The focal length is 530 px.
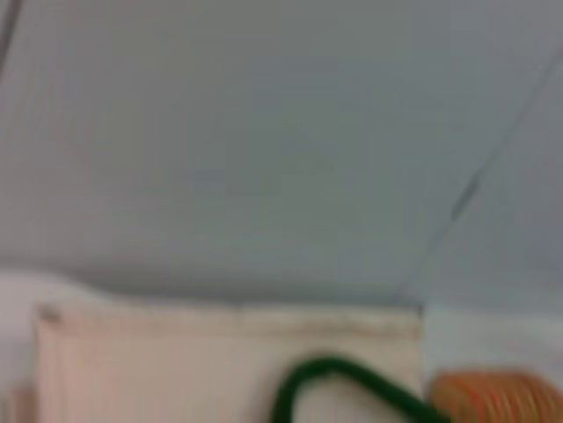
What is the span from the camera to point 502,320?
572 millimetres

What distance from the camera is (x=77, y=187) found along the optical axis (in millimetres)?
339

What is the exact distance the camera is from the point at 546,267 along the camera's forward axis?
538mm

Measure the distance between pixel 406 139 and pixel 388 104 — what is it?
36 millimetres

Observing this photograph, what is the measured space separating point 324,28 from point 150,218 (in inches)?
6.67

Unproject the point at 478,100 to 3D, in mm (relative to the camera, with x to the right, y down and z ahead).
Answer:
(157, -87, 416)

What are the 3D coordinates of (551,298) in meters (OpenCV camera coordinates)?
(0.288, 0.088, 0.566)

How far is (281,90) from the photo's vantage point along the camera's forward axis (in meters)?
0.352

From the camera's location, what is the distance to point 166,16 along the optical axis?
0.303 metres

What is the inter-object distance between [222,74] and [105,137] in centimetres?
8.1

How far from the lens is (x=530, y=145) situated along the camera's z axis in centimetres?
45.5

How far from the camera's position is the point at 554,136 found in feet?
1.515

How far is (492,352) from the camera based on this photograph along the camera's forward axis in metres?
0.516

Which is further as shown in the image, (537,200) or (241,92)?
(537,200)

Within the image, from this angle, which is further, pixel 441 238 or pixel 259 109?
pixel 441 238

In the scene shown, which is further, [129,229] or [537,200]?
[537,200]

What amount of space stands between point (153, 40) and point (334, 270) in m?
0.242

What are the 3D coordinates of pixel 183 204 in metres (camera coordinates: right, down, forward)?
(-0.064, -0.007, 0.371)

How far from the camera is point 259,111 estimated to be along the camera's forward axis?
13.93 inches

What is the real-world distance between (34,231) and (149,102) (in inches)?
4.33

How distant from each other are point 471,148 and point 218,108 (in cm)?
21.6
